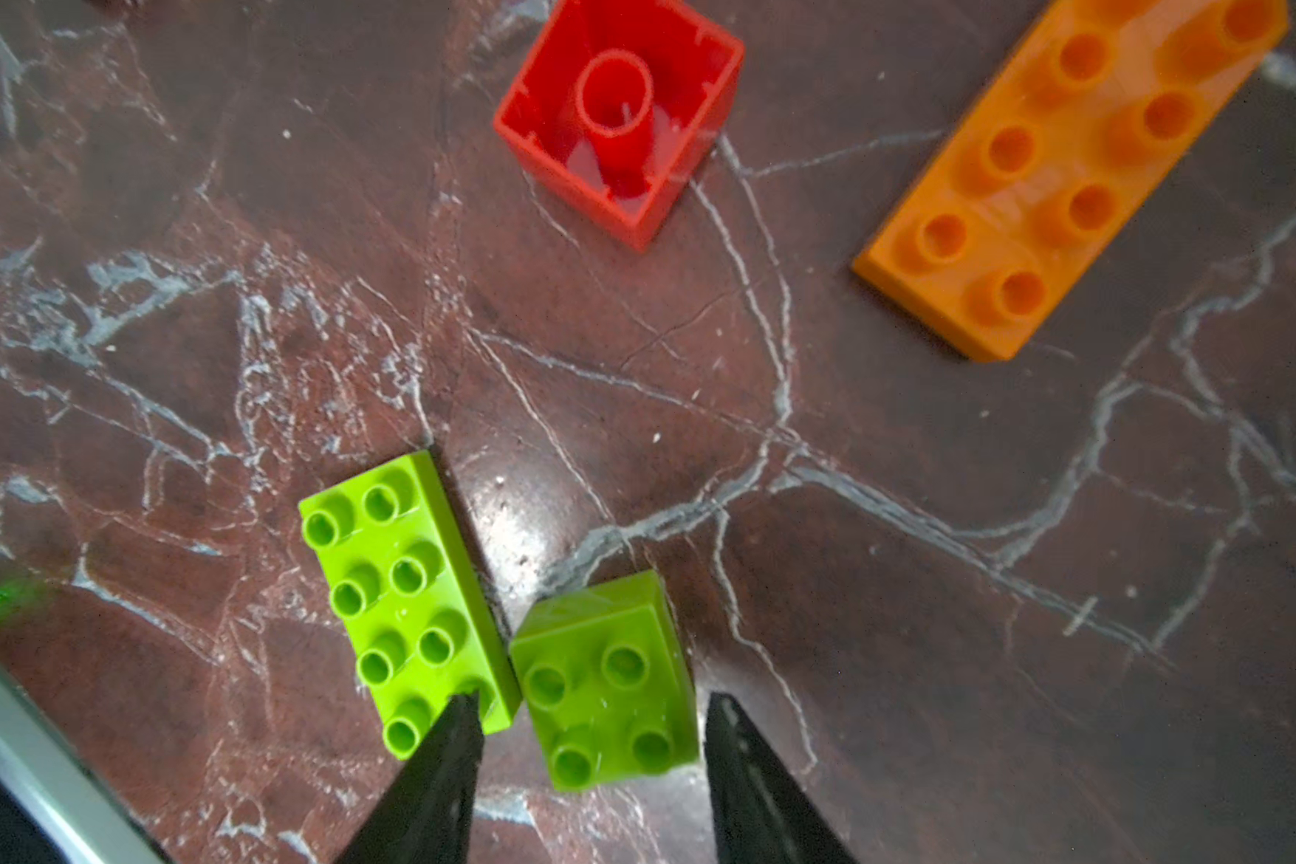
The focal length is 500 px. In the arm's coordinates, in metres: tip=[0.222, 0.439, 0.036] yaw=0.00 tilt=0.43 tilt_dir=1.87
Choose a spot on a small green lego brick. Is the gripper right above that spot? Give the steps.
Small green lego brick: at (605, 684)
Spot straight below the gripper: (594, 707)
Offset right in the image ≈ 0.002 m
Offset up in the image ≈ 0.005 m
Image right, in the arm's axes = (cos(yaw), sin(yaw)) = (cos(0.00), sin(0.00)) = (1.000, 0.000)
Image up, in the arm's axes = (-sin(yaw), cos(yaw)) = (0.000, 1.000)
Move = offset right × image right + offset up × image up = 0.002 × (1.000, 0.000) + 0.005 × (0.000, 1.000) = (0.002, 0.005) m
Goal = tip + move = (0.222, 0.439) + (0.002, 0.005) = (0.224, 0.444) m
Length of the move = √(0.002² + 0.005²) = 0.005 m
Lined up (within 0.02 m)? 0.005 < 0.02, so yes
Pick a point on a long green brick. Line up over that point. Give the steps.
Long green brick: at (408, 591)
Spot straight below the gripper: (594, 707)
Offset right in the image ≈ -0.043 m
Offset up in the image ≈ 0.017 m
Image right, in the arm's axes = (cos(yaw), sin(yaw)) = (cos(0.00), sin(0.00)) = (1.000, 0.000)
Image up, in the arm's axes = (-sin(yaw), cos(yaw)) = (0.000, 1.000)
Move = offset right × image right + offset up × image up = -0.043 × (1.000, 0.000) + 0.017 × (0.000, 1.000) = (-0.043, 0.017) m
Goal = tip + move = (0.222, 0.439) + (-0.043, 0.017) = (0.179, 0.456) m
Length of the move = √((-0.043)² + 0.017²) = 0.046 m
Lined up to begin with (within 0.02 m)? 0.046 ≥ 0.02, so no
